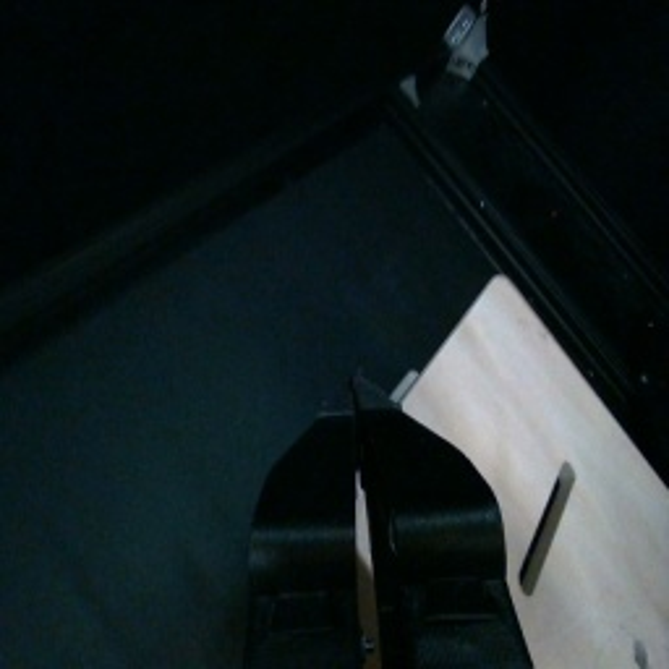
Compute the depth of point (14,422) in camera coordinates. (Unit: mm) Approx. 210 millimeters.
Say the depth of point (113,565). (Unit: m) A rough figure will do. Approx. 0.21 meters.
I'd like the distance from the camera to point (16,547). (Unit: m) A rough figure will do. Approx. 0.19 meters.
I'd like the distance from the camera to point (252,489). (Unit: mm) Approx. 243 millimeters.
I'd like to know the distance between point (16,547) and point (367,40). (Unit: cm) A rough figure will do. Approx. 37 centimeters.
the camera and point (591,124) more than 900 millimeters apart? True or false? False.
